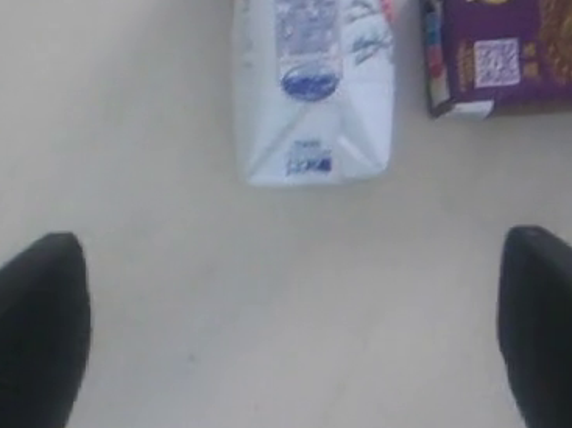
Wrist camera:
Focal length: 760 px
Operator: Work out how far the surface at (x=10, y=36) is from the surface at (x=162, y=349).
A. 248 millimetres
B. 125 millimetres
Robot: B. 125 millimetres
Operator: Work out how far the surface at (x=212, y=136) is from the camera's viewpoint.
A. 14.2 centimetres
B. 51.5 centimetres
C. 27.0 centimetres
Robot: C. 27.0 centimetres
